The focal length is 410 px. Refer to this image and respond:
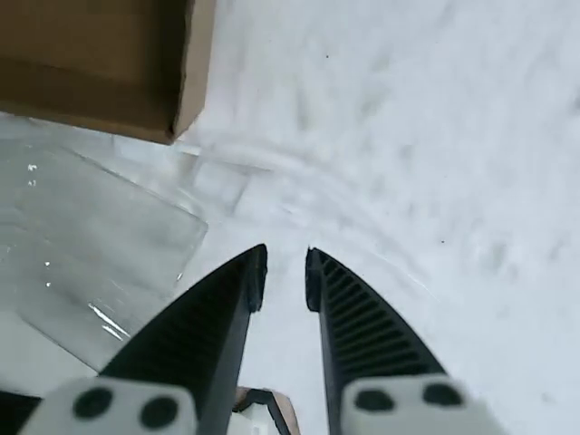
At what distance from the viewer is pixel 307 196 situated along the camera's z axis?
199 millimetres

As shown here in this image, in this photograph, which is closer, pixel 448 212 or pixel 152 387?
pixel 152 387

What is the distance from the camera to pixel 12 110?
5.16 inches

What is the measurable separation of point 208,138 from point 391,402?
0.144 meters

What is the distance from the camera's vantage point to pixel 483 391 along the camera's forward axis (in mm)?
250

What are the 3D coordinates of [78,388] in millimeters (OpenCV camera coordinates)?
(-40, 31, 75)

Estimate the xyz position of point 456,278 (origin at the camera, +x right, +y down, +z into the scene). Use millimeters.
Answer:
(83, 32, 215)

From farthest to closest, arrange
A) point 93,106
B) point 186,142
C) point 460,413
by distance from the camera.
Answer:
point 186,142 → point 93,106 → point 460,413

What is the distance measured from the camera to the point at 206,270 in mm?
223

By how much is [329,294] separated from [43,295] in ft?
0.645

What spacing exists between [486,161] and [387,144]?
4.6 cm

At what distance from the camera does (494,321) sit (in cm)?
22.7

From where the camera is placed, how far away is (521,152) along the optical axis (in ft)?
0.605

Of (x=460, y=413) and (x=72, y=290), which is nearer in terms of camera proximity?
(x=460, y=413)

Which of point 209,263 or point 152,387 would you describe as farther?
point 209,263

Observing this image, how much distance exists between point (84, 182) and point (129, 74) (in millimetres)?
61

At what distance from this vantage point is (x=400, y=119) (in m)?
0.180

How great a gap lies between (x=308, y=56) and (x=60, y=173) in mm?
131

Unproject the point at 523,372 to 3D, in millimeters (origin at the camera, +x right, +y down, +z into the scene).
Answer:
(132, 91, 242)

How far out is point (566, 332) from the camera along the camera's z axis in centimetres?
22.8

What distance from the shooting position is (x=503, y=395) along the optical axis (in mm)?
251

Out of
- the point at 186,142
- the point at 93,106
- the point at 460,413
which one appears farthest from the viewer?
the point at 186,142
